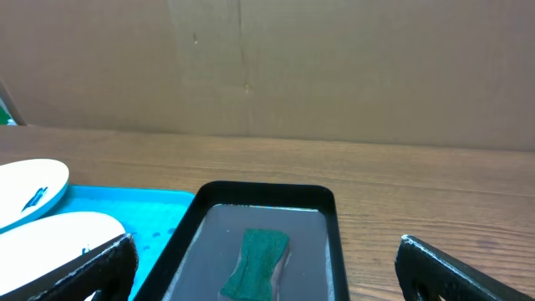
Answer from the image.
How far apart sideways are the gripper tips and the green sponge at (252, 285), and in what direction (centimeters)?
left 1.3
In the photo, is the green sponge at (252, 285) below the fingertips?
yes
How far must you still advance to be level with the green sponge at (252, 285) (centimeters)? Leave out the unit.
11.2
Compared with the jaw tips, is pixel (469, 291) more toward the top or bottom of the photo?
bottom
